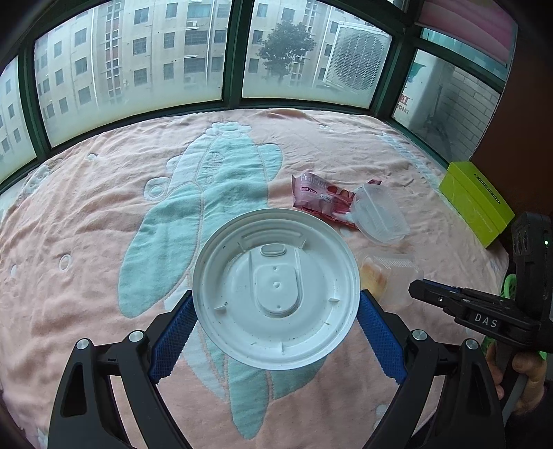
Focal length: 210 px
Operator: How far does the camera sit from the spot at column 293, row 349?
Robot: 100 mm.
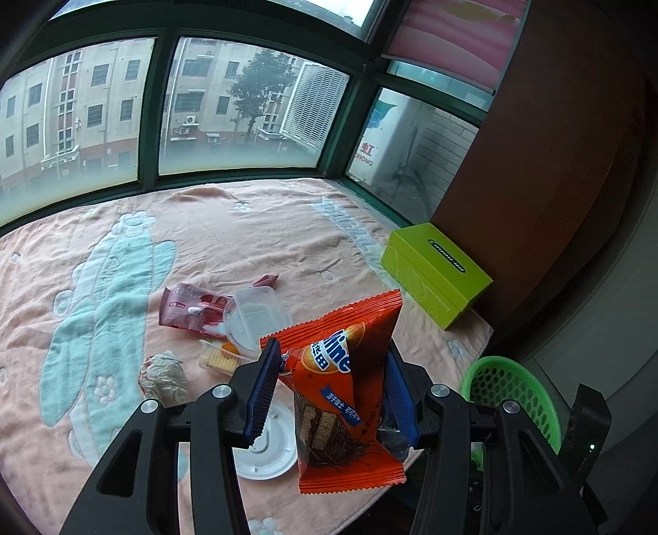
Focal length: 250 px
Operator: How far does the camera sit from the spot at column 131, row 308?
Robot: 275 mm.
